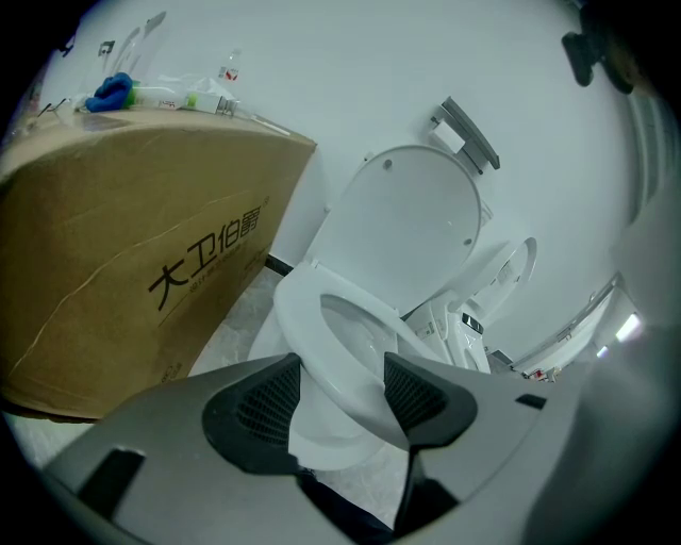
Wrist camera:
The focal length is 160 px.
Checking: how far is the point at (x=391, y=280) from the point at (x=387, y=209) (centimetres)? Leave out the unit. 18.8
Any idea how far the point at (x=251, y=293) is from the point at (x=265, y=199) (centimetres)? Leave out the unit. 48.0
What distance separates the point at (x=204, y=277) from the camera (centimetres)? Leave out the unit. 29.6
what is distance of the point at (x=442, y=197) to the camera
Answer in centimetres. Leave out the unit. 30.1
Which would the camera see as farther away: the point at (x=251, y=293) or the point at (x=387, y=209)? point at (x=251, y=293)
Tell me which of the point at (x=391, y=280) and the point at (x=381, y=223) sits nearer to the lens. point at (x=381, y=223)
